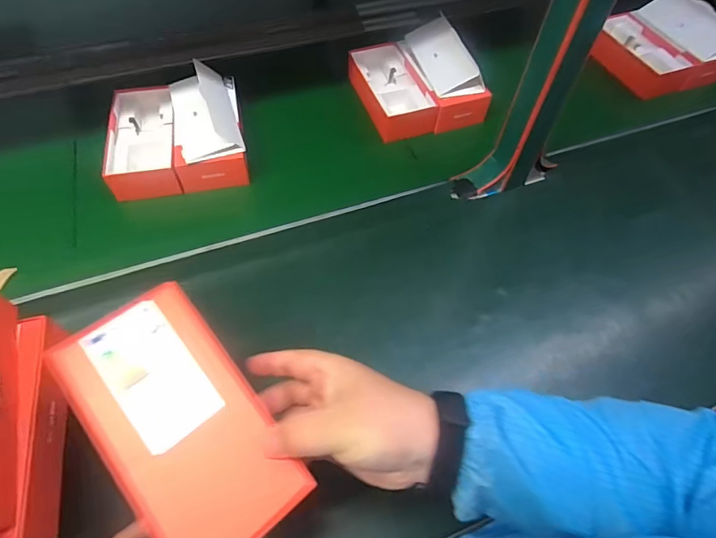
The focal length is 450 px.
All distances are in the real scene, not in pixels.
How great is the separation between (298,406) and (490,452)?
6.24 inches

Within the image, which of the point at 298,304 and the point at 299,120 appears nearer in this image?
the point at 298,304

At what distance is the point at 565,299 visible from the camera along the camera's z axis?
0.58 m

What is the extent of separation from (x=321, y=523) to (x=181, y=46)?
2.689ft

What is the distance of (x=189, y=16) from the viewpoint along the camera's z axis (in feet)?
4.17

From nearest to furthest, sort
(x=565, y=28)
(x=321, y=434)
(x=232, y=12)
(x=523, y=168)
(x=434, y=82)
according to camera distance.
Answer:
(x=321, y=434) < (x=565, y=28) < (x=523, y=168) < (x=434, y=82) < (x=232, y=12)

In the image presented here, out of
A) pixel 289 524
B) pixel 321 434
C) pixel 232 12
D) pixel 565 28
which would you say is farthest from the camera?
pixel 232 12

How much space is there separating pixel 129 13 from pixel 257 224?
92.9cm

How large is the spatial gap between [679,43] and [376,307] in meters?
0.76

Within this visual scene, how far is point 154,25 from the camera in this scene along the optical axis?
125.0 centimetres

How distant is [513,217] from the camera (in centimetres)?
63.5

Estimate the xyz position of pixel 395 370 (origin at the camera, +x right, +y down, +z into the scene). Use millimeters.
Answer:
(44, 117, 532)

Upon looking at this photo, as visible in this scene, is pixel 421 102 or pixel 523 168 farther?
pixel 421 102

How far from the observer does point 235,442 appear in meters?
0.32

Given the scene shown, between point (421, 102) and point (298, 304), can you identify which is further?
point (421, 102)

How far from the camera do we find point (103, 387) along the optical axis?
0.31 metres

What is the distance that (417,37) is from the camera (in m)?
0.73

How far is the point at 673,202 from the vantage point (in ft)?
2.17

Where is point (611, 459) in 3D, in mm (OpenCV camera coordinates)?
(173, 129, 314)

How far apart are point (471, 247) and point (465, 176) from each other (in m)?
0.13

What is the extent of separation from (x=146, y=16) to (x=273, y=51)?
71.5 centimetres

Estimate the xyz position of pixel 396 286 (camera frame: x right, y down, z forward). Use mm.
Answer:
(49, 21, 573)

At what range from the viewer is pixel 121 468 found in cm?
29.4
